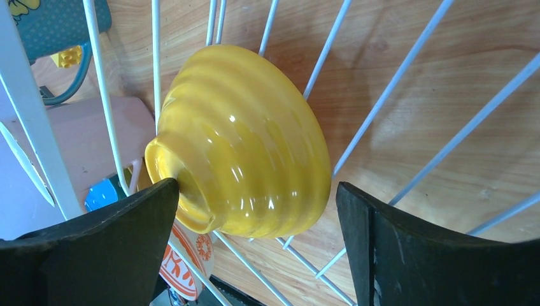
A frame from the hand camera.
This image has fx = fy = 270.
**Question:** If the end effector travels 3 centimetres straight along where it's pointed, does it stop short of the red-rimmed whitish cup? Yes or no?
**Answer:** No

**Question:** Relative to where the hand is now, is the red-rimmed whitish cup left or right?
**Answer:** Left

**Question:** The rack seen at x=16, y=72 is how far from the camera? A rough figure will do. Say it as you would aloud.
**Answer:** Ten centimetres

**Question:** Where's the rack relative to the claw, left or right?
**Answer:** Left

